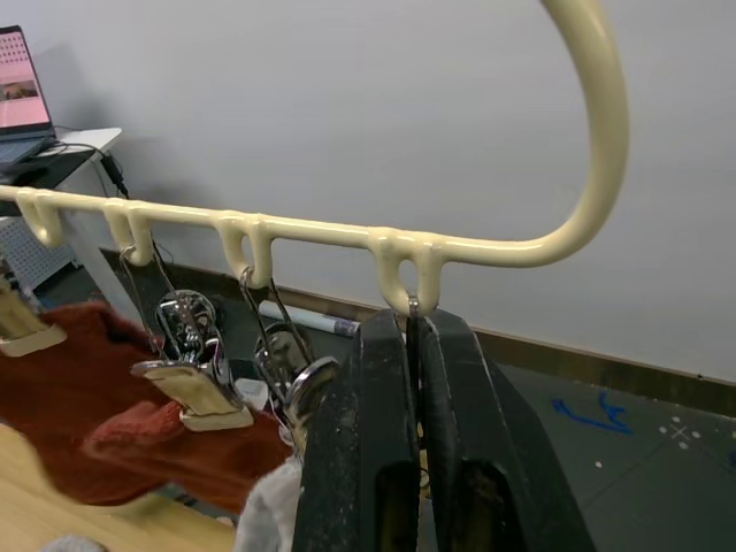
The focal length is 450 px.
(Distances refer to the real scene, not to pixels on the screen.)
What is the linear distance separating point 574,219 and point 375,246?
0.04 meters

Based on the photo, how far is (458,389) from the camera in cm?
6.8

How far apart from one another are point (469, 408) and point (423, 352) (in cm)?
1.9

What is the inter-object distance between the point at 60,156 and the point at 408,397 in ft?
3.53

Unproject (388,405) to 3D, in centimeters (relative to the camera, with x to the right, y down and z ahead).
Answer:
(0.3, 1.9, 6.5)

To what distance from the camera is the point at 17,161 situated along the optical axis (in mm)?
901

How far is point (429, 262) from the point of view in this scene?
9.4 centimetres

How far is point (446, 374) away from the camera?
7.2 centimetres

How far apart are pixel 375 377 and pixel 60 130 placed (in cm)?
120.9

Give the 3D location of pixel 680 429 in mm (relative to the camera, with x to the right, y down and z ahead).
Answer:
(638, 319, 916)

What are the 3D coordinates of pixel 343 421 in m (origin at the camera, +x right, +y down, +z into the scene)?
(-0.004, 0.021, 0.065)

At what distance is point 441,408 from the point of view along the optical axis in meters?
0.07

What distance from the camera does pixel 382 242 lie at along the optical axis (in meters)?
0.10

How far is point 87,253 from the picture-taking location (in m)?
0.99

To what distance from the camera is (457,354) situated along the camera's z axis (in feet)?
0.25

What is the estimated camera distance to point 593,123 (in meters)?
0.07

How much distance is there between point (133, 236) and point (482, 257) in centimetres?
9.4

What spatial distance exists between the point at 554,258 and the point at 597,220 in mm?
12
